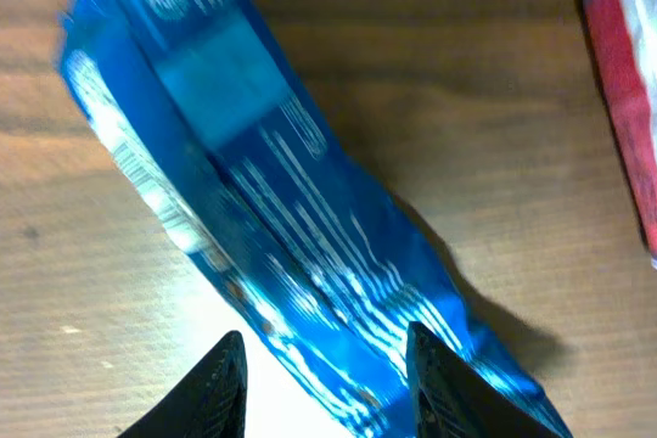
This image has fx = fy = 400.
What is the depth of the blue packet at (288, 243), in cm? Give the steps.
Actual size ≈ 5.2 cm
Edge pixels: (222, 294), (373, 180)
Size in the image = √((373 - 222)² + (294 - 180)²) = 189 px
Distance from the camera = focal length × actual size / size in the image = 400 × 5.2 / 189 = 11.0 cm
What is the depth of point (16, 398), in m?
0.14
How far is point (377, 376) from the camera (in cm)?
11.9
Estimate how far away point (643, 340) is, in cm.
13.6
